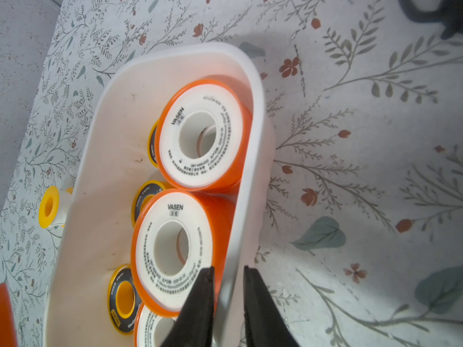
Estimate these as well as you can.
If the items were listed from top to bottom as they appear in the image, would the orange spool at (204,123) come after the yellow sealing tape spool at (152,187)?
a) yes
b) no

b)

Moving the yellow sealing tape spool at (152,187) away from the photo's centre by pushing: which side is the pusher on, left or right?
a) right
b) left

a)

